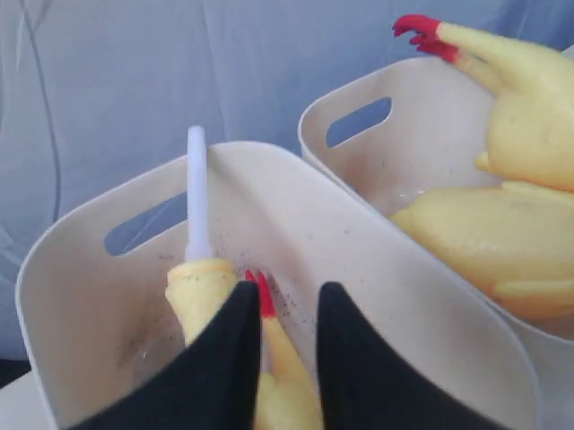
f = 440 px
(1) What is the range offset of the surface at (x=295, y=64) behind the surface at (x=196, y=221)?
Solution: The additional distance from the camera to the surface at (x=295, y=64), beyond the surface at (x=196, y=221), is 25.0 centimetres.
(2) What's the distance to the surface at (x=546, y=112) from the camera position?
Solution: The distance between the camera and the surface at (x=546, y=112) comes out to 26.1 centimetres.
(3) Report the point-to-point distance between the surface at (x=463, y=253) and the surface at (x=546, y=112).
Solution: In the real scene, the surface at (x=463, y=253) and the surface at (x=546, y=112) are separated by 9.6 centimetres, point to point.
(4) How much more remote from the camera is the surface at (x=316, y=126) than the surface at (x=413, y=363)?
Solution: Behind the surface at (x=413, y=363), at a greater camera distance, sits the surface at (x=316, y=126), by 7.0 centimetres.
